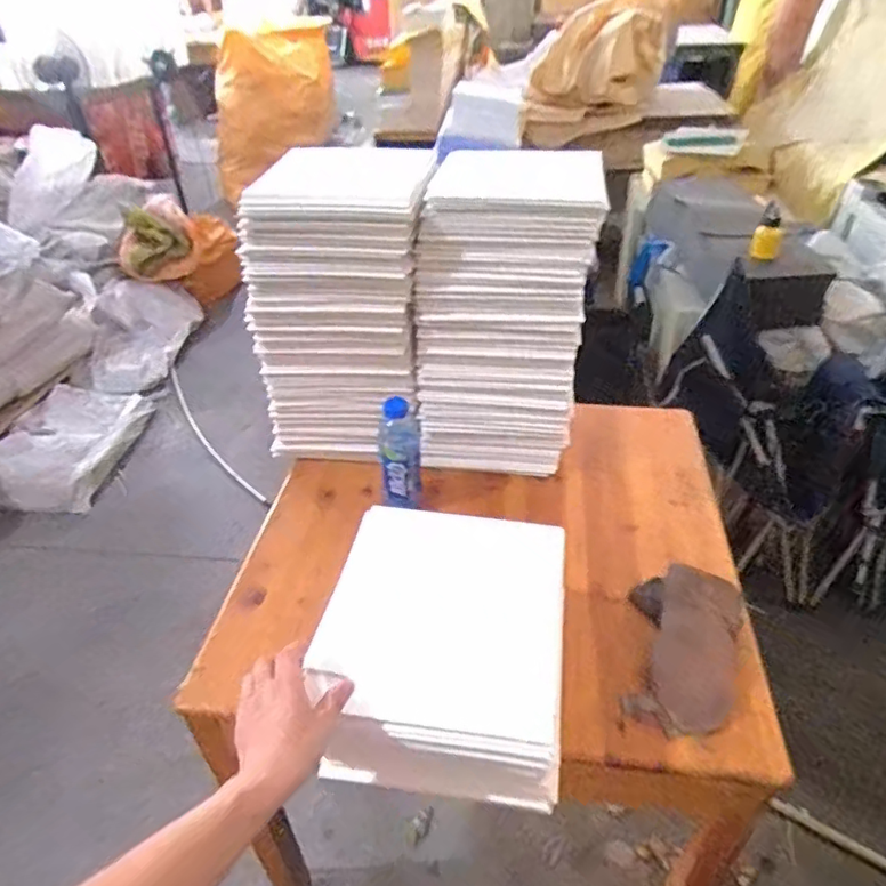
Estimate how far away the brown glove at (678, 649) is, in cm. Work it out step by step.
Edge pixels: (684, 564), (684, 735)
True size ≈ 22.5 cm
Apparent size = 735 − 564 = 171 px
Focal length ≈ 660 px
Depth = focal length × true size ÷ apparent size = 660 × 22.5 ÷ 171 = 86.8 cm
